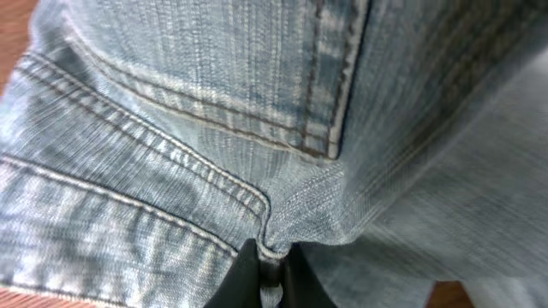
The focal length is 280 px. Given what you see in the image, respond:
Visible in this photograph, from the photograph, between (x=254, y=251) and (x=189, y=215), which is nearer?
(x=254, y=251)

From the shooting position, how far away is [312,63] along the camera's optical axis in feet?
0.446

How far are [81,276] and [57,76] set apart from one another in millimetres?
114

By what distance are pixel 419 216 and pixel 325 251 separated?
4.8 centimetres

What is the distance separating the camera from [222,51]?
143 mm

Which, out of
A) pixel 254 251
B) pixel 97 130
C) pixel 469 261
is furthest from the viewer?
pixel 97 130

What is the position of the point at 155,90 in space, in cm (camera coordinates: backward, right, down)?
(-15.3, -6.6, -3.6)

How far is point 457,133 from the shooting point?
0.121 metres

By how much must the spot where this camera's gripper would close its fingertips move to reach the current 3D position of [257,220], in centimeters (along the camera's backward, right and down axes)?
(-4.7, -0.8, 0.0)

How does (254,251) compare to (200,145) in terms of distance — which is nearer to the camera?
(254,251)

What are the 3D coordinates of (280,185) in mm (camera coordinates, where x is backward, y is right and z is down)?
(-143, 3, 15)

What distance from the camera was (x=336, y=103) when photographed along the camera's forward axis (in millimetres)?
138

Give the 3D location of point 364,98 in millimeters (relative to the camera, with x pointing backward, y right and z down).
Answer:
(-134, 43, -27)

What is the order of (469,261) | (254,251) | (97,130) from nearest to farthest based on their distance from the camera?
(254,251), (469,261), (97,130)

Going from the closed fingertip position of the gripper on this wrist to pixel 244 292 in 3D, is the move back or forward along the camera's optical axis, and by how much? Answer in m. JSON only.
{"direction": "back", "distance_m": 0.034}

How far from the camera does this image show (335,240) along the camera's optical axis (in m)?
0.134

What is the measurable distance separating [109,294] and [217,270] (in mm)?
57

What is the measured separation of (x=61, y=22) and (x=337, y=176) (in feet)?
0.600

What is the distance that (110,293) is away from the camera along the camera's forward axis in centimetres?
14.2

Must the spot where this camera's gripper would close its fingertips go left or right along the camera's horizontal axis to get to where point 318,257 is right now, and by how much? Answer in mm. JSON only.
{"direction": "right", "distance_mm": 23}

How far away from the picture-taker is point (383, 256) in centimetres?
13.9

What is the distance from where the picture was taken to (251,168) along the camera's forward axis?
0.483 feet

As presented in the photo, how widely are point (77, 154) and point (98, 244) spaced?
51mm

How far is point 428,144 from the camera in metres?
0.125

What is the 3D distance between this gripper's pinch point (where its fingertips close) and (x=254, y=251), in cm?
1.4

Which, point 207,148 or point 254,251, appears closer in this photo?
point 254,251

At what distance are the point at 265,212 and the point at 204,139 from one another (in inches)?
2.06
